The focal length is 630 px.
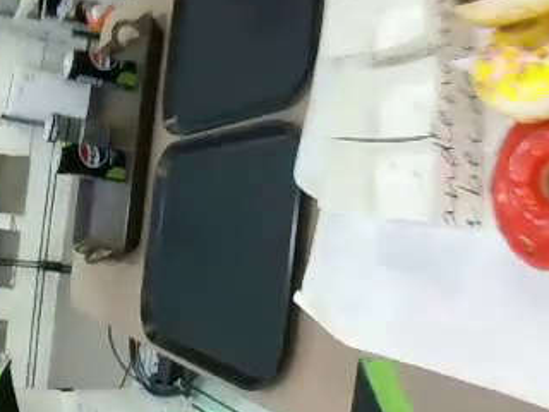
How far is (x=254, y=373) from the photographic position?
56.0 centimetres

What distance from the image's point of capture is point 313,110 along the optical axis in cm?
46.2

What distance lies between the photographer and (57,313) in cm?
298.2

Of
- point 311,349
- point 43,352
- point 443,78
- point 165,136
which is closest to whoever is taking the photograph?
point 443,78

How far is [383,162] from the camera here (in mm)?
389

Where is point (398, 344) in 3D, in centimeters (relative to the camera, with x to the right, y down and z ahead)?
(8.0, 8.6, 38.6)

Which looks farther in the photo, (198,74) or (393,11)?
(198,74)

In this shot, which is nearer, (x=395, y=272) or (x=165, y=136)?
(x=395, y=272)

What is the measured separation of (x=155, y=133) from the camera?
2.479ft

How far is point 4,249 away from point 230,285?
8.584 feet

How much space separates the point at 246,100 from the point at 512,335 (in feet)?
1.163

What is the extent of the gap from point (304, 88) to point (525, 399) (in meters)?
0.322

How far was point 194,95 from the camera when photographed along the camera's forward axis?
67.2 cm

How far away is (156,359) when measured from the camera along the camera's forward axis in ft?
3.031

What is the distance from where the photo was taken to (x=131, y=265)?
0.791m

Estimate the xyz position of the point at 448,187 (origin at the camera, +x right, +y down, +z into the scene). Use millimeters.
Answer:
(102, -10, 357)

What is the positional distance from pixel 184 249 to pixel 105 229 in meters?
0.198

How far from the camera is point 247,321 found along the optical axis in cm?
57.3

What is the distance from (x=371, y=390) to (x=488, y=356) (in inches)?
9.75

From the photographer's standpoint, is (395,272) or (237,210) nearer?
(395,272)

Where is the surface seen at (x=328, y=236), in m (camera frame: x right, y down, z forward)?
(0.040, 0.022, 0.454)

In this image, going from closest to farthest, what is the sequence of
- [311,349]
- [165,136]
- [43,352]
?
[311,349] < [165,136] < [43,352]

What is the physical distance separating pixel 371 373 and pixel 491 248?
251 millimetres
